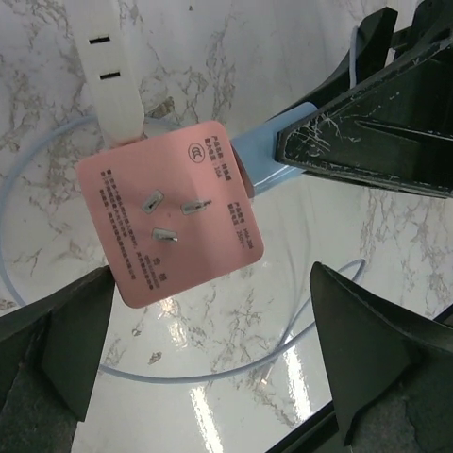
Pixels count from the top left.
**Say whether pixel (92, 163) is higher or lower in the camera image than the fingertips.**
Higher.

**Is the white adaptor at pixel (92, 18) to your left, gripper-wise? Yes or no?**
Yes.

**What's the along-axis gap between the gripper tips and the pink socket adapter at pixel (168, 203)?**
0.6 inches.

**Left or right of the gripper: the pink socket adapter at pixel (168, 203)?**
Left.

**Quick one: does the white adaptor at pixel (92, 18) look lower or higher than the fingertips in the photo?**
Higher.

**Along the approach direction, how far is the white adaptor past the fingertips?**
2.1 inches.

